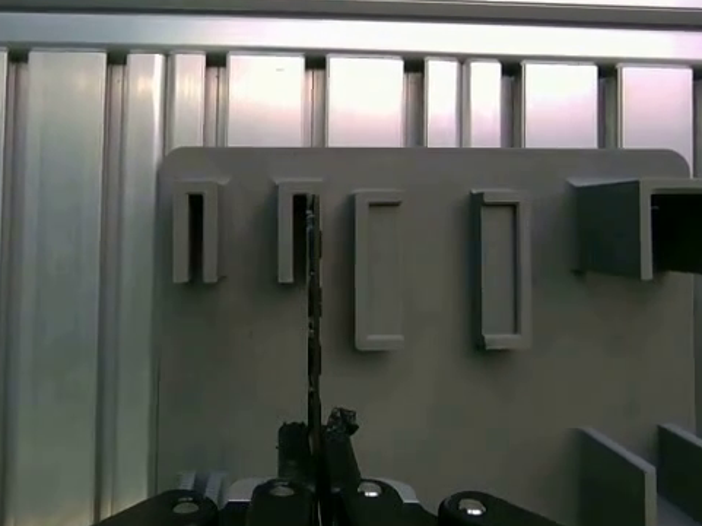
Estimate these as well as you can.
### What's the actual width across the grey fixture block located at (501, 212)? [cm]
2.0 centimetres or so.

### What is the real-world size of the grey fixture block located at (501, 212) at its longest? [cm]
My estimate is 5.8 centimetres.

